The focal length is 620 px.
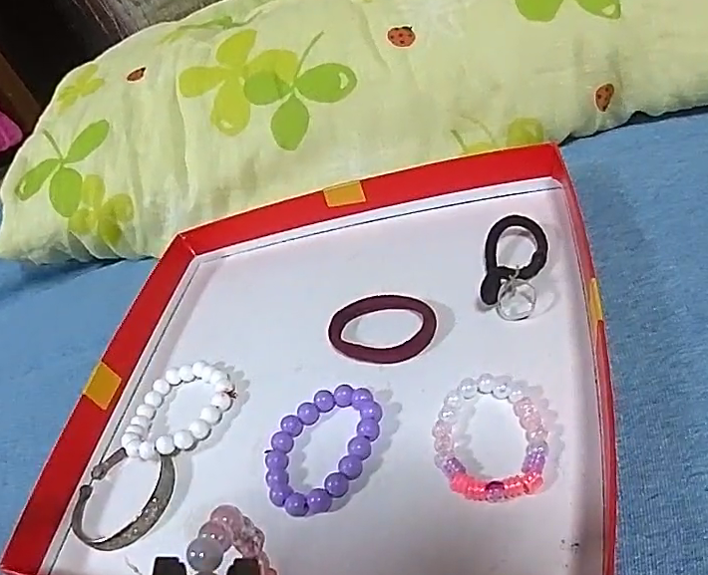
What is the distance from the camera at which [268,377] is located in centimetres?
30.6

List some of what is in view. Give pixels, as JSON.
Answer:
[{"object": "pale pink bead bracelet", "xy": [232, 560]}, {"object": "metal bangle", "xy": [133, 510]}]

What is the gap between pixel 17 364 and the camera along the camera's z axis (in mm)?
452

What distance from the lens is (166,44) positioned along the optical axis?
1.790ft

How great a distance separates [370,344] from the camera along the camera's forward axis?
0.297 m

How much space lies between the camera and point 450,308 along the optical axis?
29.8 cm

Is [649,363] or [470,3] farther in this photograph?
[470,3]

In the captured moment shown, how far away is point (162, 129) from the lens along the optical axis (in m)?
0.471

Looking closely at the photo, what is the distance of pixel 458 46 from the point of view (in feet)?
1.283

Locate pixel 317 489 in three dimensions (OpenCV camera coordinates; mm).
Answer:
(-13, 79, 233)

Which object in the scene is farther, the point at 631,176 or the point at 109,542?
the point at 631,176

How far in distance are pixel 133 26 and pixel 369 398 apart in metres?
1.004

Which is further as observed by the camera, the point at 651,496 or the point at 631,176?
the point at 631,176

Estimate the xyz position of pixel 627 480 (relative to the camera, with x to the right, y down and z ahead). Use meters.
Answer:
(0.102, 0.062, 0.199)

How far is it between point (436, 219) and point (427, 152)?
0.237 ft

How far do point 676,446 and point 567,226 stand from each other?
5.63 inches

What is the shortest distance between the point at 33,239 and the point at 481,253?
387mm

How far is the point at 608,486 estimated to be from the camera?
0.184m
